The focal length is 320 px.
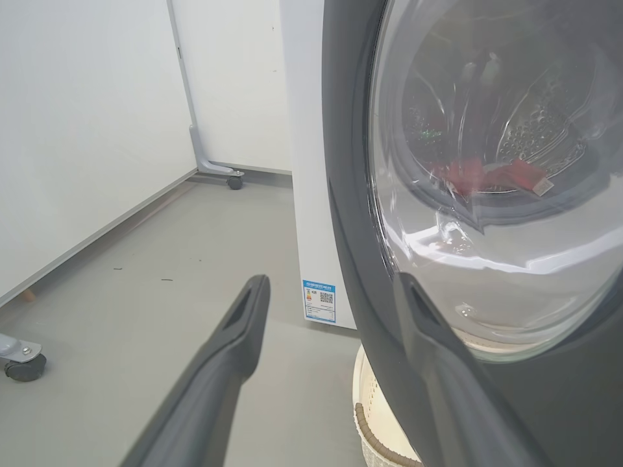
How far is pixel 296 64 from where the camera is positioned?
388mm

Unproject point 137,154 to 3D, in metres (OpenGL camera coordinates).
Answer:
(-0.550, 0.250, -1.024)

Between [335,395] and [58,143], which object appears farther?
[58,143]

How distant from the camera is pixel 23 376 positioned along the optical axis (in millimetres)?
574

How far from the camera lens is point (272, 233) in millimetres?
928

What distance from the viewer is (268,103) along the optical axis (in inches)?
41.41

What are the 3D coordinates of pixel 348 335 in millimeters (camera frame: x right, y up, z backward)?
(72, -202, -636)

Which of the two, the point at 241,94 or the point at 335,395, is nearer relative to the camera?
the point at 335,395

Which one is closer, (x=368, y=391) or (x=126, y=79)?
(x=368, y=391)

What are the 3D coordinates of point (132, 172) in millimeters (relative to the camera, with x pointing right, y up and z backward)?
(-565, 192, -1021)

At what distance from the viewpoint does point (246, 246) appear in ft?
2.897

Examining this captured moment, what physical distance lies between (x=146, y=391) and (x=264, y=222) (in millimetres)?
536

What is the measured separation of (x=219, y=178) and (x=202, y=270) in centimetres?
52.1

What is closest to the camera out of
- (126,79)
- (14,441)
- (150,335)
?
(14,441)

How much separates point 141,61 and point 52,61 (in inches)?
10.11

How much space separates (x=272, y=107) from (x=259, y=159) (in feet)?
0.654

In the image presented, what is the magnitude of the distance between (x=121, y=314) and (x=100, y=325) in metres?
0.041

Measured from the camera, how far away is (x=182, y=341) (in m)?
0.640

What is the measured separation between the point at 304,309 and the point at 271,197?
0.555 metres

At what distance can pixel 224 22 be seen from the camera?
0.958 metres

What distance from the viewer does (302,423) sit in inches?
19.73

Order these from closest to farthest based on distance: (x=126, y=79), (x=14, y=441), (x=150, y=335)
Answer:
(x=14, y=441)
(x=150, y=335)
(x=126, y=79)

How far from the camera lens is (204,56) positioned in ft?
3.402
